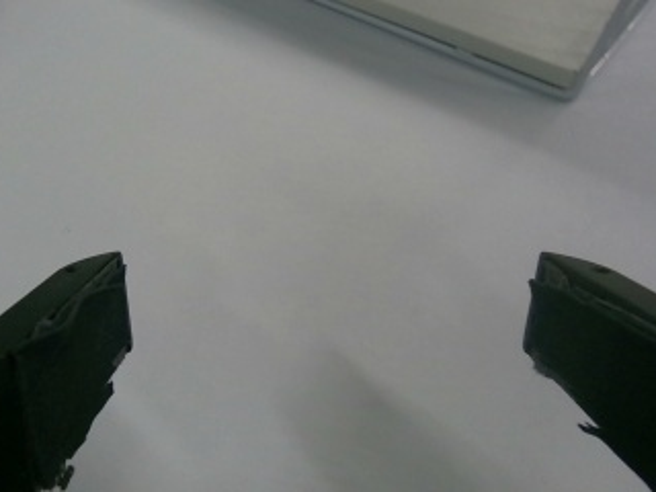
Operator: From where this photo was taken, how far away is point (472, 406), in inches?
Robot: 5.7 inches
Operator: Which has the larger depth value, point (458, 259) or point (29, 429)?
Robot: point (458, 259)
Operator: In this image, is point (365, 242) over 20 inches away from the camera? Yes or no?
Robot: no
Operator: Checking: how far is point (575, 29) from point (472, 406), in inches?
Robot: 8.3 inches
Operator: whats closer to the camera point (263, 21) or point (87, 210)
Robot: point (87, 210)
